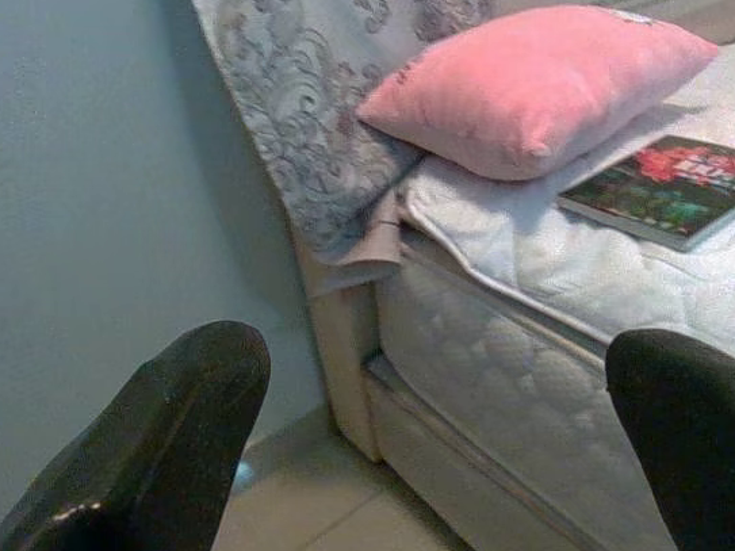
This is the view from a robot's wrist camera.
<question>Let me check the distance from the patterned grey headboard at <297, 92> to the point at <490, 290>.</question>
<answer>about 31 cm</answer>
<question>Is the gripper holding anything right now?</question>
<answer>No, its two dark fingers are open with nothing held between them.</answer>
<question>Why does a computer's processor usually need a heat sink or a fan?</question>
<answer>It gives off heat as it works, and the heat sink or fan carries that heat away so it doesn't overheat.</answer>
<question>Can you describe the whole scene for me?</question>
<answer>The view shows the corner of a bed beside a plain bluish-grey wall, with a grey patterned fabric draped over the headboard end. A pink pillow and a book or magazine with a dark, red-flowered cover lie on the white bedding. Two dark gripper fingers reach in from the bottom of the picture, and pale floor tiles show below.</answer>
